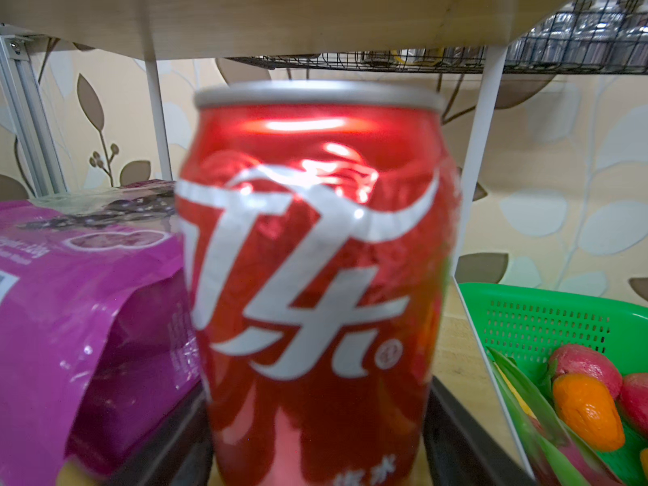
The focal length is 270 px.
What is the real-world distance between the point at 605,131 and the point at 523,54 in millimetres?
239

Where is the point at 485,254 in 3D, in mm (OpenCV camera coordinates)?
(237, 15, 402)

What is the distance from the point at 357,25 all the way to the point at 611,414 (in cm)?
37.7

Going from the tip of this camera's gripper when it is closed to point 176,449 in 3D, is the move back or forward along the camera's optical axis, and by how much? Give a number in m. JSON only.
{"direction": "back", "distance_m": 0.024}

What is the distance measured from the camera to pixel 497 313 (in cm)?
35.6

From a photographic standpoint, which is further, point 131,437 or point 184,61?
point 184,61

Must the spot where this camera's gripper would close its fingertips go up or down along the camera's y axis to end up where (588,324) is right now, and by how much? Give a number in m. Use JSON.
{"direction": "down", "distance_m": 0.044}

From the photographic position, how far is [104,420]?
9.3 centimetres

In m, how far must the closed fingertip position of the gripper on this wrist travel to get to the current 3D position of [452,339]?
0.11

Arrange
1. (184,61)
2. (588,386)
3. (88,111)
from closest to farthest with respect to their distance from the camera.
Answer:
(588,386) < (184,61) < (88,111)

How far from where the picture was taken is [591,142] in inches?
13.02

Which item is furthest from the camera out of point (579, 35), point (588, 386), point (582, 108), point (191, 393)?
point (582, 108)

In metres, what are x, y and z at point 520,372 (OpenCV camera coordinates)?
(0.153, 0.094, 0.216)

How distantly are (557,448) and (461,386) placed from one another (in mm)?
121

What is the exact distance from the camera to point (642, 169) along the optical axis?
1.080ft

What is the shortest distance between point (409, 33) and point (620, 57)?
0.474ft

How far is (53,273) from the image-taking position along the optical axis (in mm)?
92

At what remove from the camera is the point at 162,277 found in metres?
0.10

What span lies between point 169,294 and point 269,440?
0.212 feet

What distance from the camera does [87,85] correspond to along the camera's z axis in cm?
45.4

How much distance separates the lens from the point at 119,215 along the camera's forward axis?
14.4 cm

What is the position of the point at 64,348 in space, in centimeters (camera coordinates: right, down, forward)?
(-7.5, 2.8, 7.8)

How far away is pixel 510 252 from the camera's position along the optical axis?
394 millimetres

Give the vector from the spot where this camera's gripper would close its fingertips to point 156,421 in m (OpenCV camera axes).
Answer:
(-0.063, 0.017, 0.011)

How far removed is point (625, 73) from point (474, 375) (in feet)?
0.72

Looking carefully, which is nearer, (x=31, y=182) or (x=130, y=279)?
(x=130, y=279)

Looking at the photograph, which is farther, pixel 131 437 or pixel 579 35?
pixel 579 35
